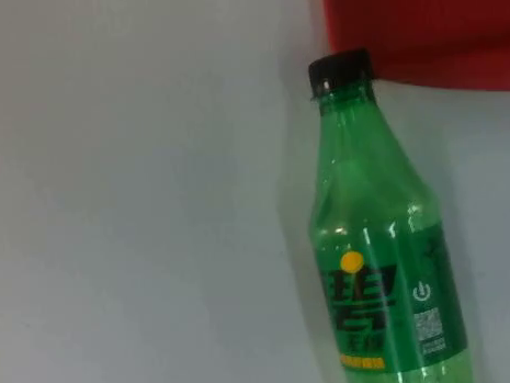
Which half of the frame is the worse place to drop a tool that must not touch the black cap near column 338, row 70, right or left? Right
If a loop walks image rows from top to bottom, which of the black cap near column 338, row 70 or the bottle near column 376, row 237 does it hit first? The black cap
